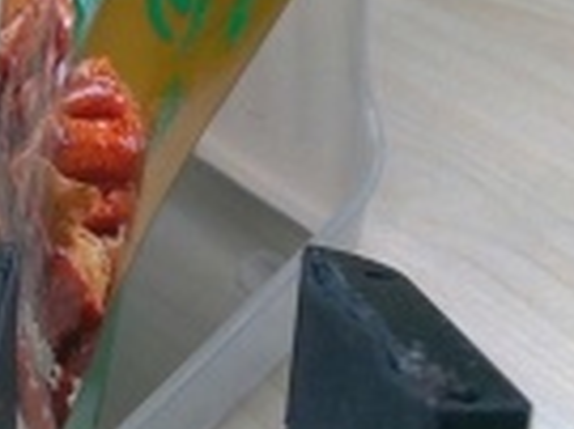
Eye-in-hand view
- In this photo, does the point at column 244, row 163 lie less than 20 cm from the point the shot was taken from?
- No.
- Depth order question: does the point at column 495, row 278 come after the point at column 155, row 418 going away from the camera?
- Yes.
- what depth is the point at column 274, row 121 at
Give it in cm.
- 25.0 cm.
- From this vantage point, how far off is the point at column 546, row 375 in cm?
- 23.3 cm.
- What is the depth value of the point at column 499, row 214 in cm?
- 26.0 cm.
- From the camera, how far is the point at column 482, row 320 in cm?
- 24.2 cm.
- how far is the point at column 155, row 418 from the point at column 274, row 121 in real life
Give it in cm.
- 9.9 cm.
